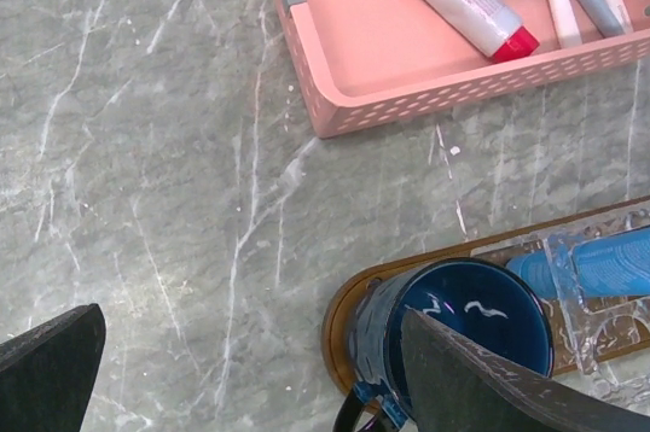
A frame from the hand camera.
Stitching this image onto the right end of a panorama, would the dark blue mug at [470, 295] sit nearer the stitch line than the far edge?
No

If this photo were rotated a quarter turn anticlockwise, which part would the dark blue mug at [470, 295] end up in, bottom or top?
Top

